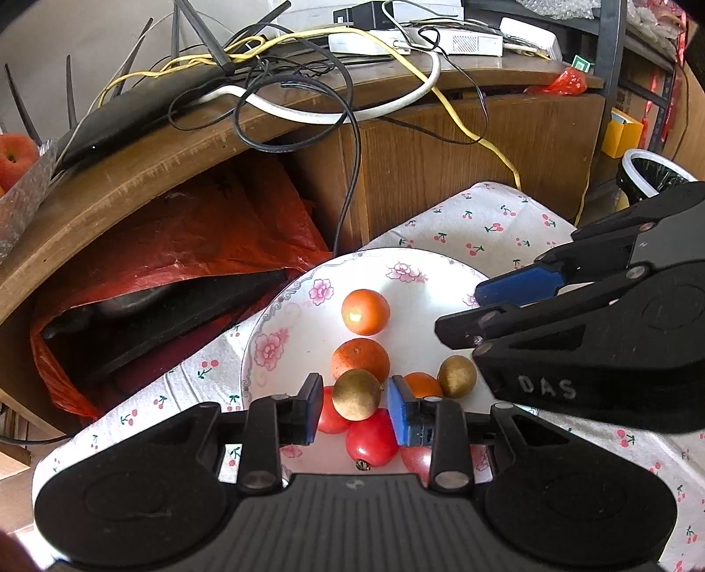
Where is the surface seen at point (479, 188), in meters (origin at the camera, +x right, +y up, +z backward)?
(0.133, 0.103, -0.318)

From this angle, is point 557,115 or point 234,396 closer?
point 234,396

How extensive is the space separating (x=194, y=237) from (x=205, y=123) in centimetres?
10.9

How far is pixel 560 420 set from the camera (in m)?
0.171

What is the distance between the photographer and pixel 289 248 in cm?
35.4

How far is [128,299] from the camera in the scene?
0.924ft

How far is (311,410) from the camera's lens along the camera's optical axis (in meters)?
0.114

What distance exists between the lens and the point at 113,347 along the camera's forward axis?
0.928ft

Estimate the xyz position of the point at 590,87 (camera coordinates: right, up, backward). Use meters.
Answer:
(0.351, 0.304, -0.324)

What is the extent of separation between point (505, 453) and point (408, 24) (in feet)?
1.850

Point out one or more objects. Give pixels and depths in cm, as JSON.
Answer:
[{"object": "plate", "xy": [281, 317], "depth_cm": 22.1}]

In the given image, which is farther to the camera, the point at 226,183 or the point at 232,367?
the point at 226,183

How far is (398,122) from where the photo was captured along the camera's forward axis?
215 millimetres

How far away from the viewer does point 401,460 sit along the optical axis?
160mm

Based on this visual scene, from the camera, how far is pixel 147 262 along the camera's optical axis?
0.249 m

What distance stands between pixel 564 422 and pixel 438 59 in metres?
0.304

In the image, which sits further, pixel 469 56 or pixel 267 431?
pixel 469 56
